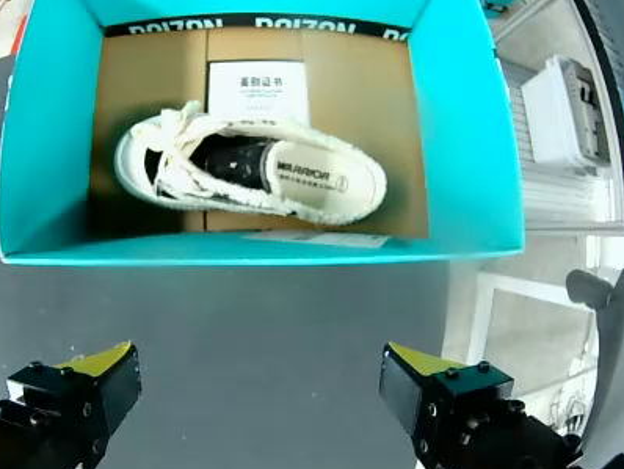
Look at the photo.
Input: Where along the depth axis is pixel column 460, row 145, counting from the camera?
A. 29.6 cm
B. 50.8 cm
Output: A
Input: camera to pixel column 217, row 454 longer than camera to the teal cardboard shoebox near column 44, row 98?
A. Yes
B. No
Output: A
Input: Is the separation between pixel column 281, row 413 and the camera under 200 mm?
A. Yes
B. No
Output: B
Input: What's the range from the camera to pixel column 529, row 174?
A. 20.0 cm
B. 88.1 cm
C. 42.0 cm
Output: B
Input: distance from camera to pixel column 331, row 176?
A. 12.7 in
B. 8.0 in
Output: A
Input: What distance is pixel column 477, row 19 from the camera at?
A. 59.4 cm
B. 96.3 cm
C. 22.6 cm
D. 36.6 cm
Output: C
